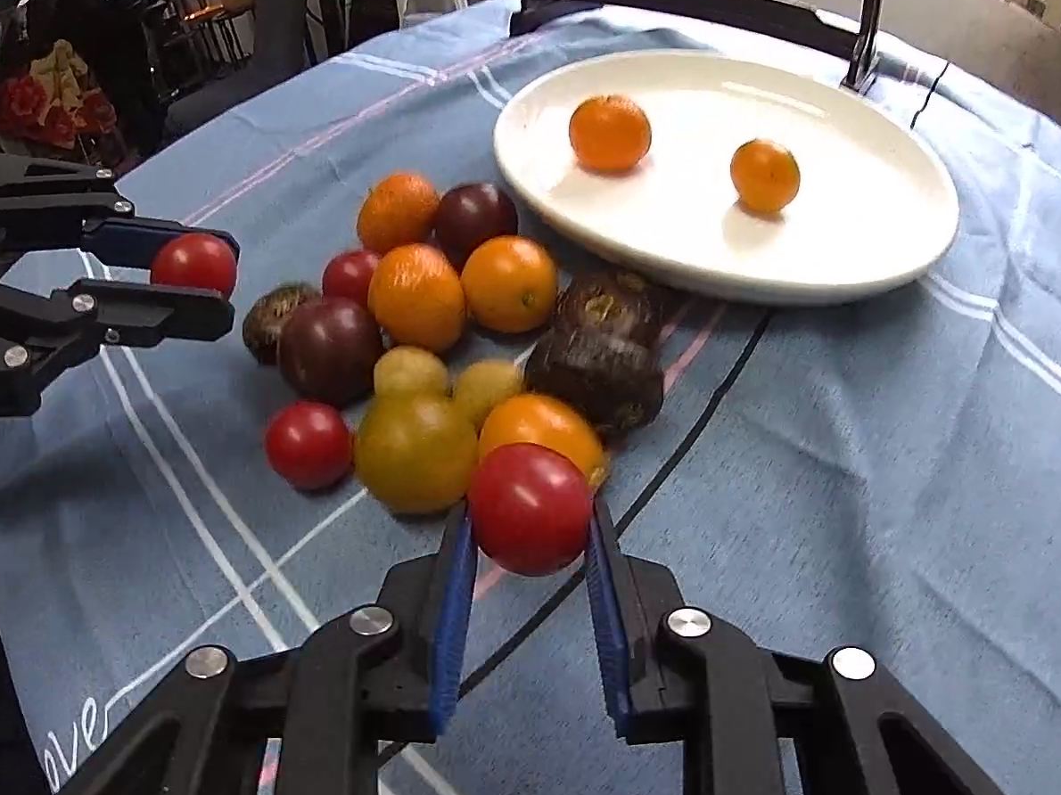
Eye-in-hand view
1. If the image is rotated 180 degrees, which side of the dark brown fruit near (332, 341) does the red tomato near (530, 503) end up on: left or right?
Left.
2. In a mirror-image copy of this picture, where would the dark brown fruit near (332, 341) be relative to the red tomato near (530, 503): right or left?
Right.
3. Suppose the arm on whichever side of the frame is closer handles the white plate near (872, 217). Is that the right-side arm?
Yes.
